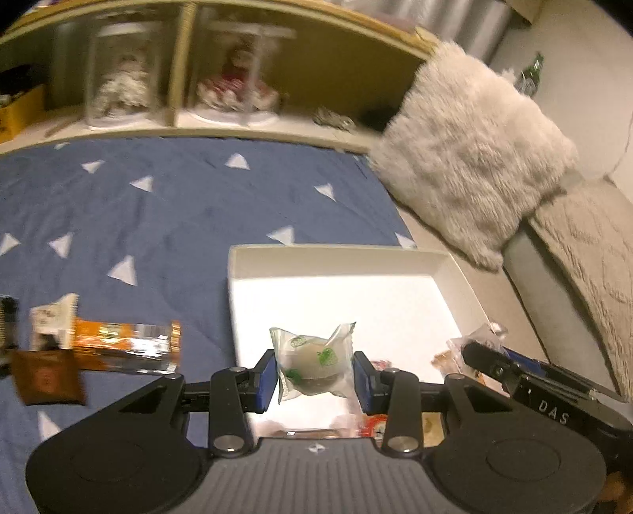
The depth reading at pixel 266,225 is 39.5cm.
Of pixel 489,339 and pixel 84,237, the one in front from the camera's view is pixel 489,339.
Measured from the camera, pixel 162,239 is 32.6cm away.
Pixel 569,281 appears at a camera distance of 42.7cm.
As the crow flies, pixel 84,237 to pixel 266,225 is 24.9cm.
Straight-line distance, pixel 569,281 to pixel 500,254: 17.2cm.
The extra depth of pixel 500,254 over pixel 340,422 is 27.6cm.
